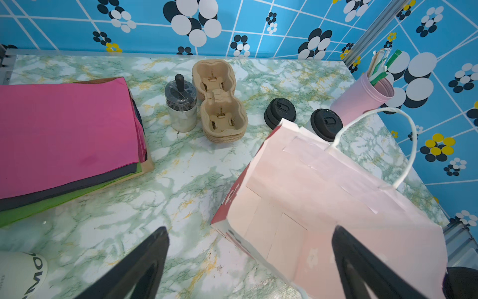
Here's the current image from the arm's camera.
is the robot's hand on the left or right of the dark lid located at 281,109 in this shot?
left
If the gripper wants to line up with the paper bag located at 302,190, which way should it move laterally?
right
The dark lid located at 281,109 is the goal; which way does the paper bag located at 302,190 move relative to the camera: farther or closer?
farther
